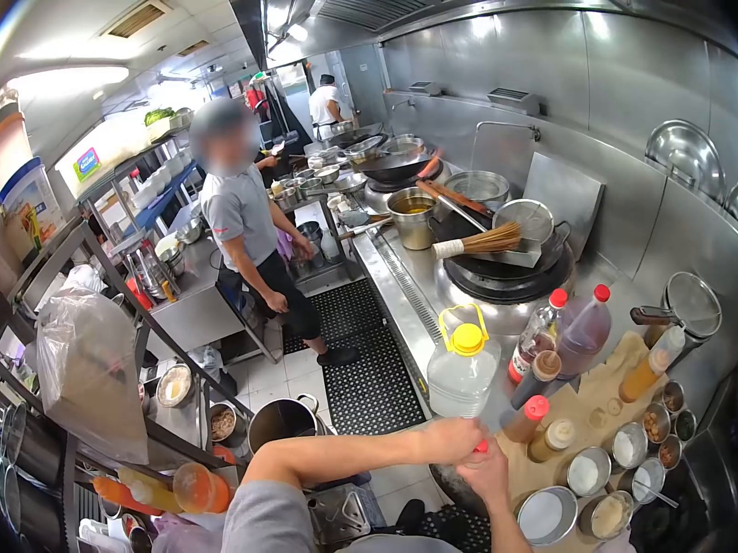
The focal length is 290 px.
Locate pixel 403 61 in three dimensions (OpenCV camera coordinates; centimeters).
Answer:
(28.7, -180.1, 188.5)

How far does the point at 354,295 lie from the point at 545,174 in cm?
155.2

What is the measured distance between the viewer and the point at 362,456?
321 millimetres

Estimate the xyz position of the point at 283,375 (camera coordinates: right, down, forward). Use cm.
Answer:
(-58.5, 67.5, 181.6)

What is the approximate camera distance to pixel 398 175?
1.500m

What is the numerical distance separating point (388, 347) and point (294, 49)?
2.684m

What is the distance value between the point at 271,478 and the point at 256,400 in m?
1.589

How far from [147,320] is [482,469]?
89.1 cm

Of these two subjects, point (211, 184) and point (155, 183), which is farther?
point (155, 183)

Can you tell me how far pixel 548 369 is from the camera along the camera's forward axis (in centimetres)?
46.7

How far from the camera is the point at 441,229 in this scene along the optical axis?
3.196ft

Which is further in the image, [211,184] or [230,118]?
[211,184]

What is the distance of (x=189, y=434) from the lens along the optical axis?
647 millimetres

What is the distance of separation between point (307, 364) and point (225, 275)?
0.799 meters

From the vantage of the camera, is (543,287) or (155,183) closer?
(543,287)

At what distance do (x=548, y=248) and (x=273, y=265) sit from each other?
124.1 cm

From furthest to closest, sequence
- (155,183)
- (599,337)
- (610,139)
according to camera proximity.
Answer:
(155,183), (610,139), (599,337)

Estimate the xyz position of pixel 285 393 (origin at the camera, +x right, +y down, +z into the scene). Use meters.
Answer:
(-0.543, 0.756, 1.684)

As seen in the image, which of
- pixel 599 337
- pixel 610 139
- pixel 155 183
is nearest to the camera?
pixel 599 337

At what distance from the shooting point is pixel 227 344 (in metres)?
1.853

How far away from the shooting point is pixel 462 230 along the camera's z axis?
3.560 feet

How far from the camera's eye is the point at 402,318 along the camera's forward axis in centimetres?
91.9

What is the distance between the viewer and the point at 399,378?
5.390ft
